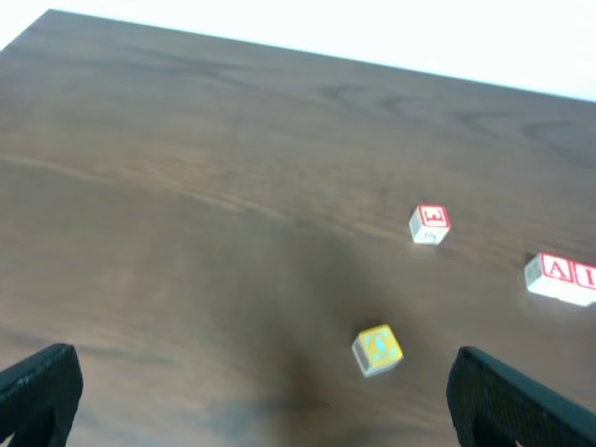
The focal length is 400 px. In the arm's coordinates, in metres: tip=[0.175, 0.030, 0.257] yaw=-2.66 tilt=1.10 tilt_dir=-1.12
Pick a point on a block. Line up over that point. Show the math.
Block: pixel (375, 347)
Spot straight below the gripper: below the image
Error right in the image ≈ 0.112 m
Error up in the image ≈ 0.091 m
Image right, in the arm's axes = (cos(yaw), sin(yaw)) = (cos(-2.66), sin(-2.66)) = (-0.886, -0.463)
Image up, in the arm's axes = (-sin(yaw), cos(yaw)) = (0.463, -0.886)
Move = error right × image right + error up × image up = 0.112 × (-0.886, -0.463) + 0.091 × (0.463, -0.886) = (-0.057, -0.132) m
New position = tip + move = (0.175, 0.030) + (-0.057, -0.132) = (0.118, -0.102) m
Distance to move = √((-0.057)² + (-0.132)²) = 0.144 m
Lined up already (within 0.02 m)? 0.144 ≥ 0.02, so no
